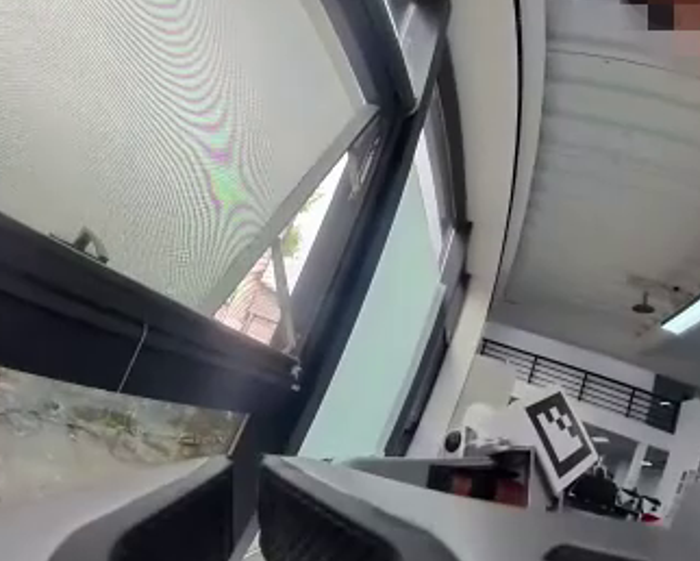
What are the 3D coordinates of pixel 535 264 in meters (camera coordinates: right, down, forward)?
(1.842, -0.169, 3.268)

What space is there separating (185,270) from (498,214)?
2.277 meters

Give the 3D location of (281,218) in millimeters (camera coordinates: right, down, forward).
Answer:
(-171, -163, 833)

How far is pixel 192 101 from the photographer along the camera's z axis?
53.0 centimetres

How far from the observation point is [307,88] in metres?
0.733

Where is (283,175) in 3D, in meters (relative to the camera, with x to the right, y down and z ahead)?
(-0.158, -0.270, 0.805)

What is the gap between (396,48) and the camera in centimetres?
71.7

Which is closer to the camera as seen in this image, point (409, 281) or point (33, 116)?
point (33, 116)

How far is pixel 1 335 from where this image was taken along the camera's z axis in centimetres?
16.9

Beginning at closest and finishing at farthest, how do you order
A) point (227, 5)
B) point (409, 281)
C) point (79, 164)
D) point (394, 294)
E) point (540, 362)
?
1. point (79, 164)
2. point (227, 5)
3. point (394, 294)
4. point (409, 281)
5. point (540, 362)

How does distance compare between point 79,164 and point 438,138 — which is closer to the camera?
point 79,164

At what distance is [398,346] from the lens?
1.844 metres

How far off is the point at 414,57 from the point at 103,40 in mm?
912

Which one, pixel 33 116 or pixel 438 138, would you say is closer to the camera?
pixel 33 116

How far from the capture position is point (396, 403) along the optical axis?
2.178m

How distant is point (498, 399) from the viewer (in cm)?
291.2

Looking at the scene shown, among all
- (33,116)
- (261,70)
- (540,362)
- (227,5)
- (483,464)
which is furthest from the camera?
(540,362)

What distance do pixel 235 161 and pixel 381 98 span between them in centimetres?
43.9

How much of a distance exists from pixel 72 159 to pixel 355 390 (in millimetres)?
1267

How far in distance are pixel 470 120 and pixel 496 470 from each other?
1898mm

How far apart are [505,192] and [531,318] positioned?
2.689 metres

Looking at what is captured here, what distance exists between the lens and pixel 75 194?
0.426 meters

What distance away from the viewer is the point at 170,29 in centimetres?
43.2
